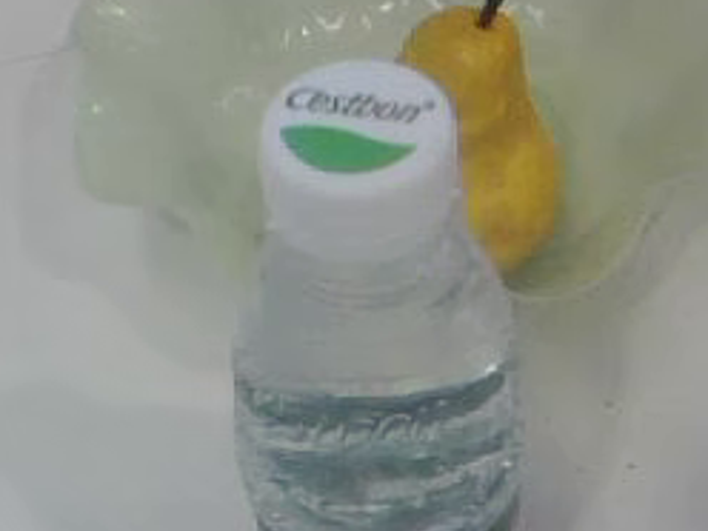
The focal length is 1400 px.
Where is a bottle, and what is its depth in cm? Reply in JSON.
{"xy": [378, 395], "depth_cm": 24.9}
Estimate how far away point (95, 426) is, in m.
0.416
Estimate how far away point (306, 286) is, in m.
0.237
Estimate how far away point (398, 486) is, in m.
0.265
